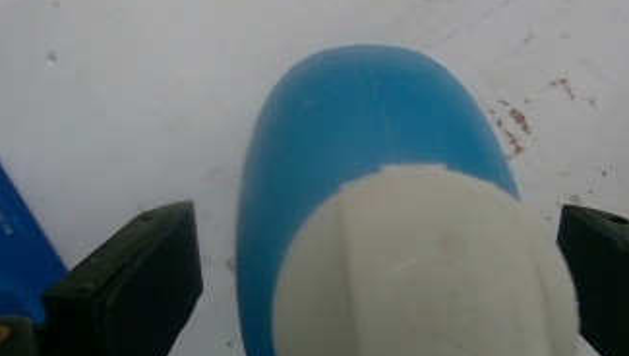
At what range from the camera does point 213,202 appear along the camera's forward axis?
0.23m

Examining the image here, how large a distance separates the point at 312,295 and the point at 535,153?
228 millimetres

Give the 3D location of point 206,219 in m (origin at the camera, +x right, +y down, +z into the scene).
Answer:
(-0.059, 0.023, 0.233)

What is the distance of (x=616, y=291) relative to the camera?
0.07 metres

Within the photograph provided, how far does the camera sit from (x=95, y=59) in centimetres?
24.5

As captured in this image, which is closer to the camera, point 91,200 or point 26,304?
point 26,304

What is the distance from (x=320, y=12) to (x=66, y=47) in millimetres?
146

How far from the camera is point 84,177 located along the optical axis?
0.24 metres

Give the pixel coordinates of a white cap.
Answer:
(424, 300)

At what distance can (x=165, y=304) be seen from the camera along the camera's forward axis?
0.267ft

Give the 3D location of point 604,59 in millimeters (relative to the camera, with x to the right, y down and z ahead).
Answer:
(168, -69, 237)

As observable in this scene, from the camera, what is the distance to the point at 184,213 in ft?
0.30

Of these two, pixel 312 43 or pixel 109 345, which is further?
pixel 312 43

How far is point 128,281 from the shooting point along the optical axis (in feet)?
0.22

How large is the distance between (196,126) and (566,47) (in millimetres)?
216

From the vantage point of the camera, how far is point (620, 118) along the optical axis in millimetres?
233

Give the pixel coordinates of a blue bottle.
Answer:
[357, 124]

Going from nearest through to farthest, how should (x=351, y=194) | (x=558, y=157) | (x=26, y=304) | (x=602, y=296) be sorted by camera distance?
(x=351, y=194)
(x=602, y=296)
(x=26, y=304)
(x=558, y=157)
